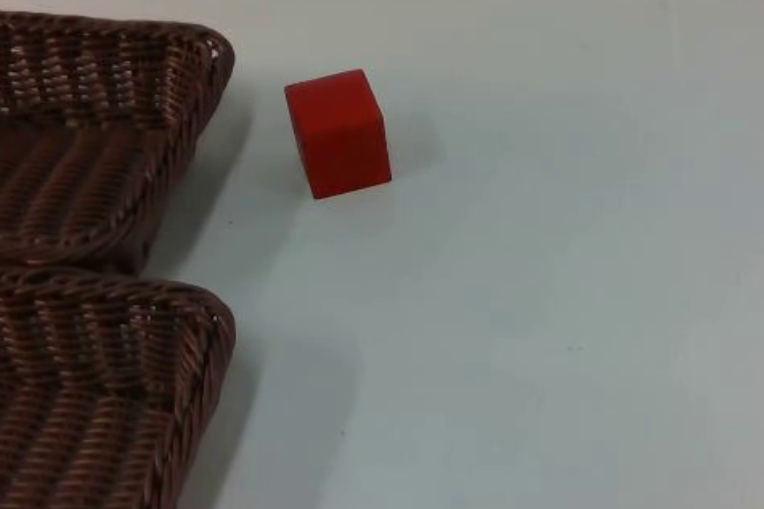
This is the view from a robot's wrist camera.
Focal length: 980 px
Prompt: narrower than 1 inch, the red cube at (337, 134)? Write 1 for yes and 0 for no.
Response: 0

